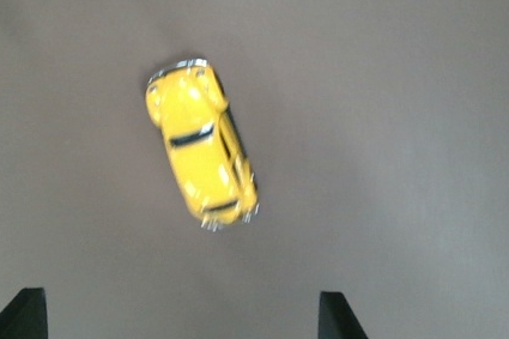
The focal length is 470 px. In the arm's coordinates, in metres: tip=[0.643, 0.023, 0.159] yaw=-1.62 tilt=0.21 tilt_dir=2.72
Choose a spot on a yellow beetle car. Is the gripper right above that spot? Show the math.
Yellow beetle car: at (200, 145)
Going straight down, the gripper lands at: (213, 168)
Offset right in the picture: about -0.008 m
Offset up in the picture: about 0.014 m
Picture right, in the arm's axes = (cos(yaw), sin(yaw)) = (cos(-1.62), sin(-1.62)) = (-0.049, -0.999)
Picture up, in the arm's axes = (-sin(yaw), cos(yaw)) = (0.999, -0.049)
Move = offset right * picture right + offset up * picture up = -0.008 * (-0.049, -0.999) + 0.014 * (0.999, -0.049) = (0.014, 0.007) m
Target = tip + move = (0.643, 0.023) + (0.014, 0.007) = (0.657, 0.030) m
Distance to move = sqrt(0.014^2 + 0.007^2) = 0.016 m
Lined up (within 0.02 m)? 0.016 < 0.02, so yes
